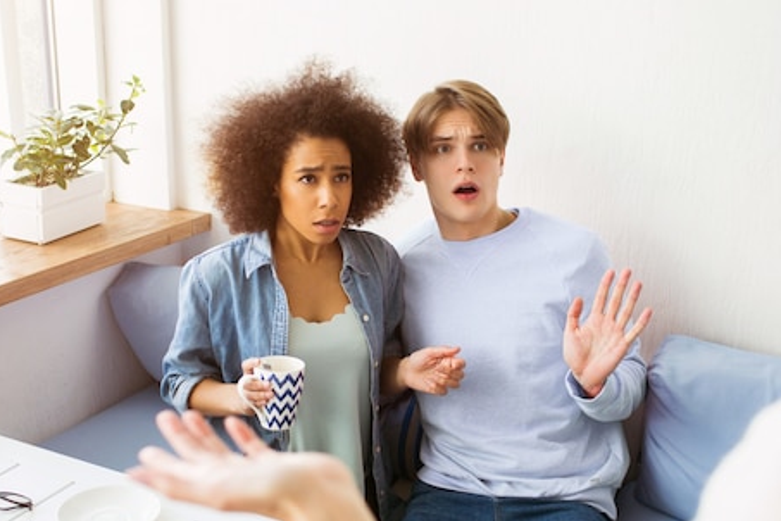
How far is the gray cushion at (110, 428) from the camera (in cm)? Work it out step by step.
Opposite edges: (44, 448), (157, 388)
Real span ≈ 31.7 cm
Span in the image = √((157 - 44)² + (448 - 388)²) = 128 px
Focal length ≈ 970 px
Distance from the camera = focal length · real span / span in the image = 970 · 31.7 / 128 = 240.2 cm
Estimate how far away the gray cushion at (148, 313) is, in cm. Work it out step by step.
Opposite edges: (165, 264), (154, 380)
Real span ≈ 30.1 cm
Span in the image = √((165 - 154)² + (380 - 264)²) = 117 px
Distance from the camera = focal length · real span / span in the image = 970 · 30.1 / 117 = 249.5 cm
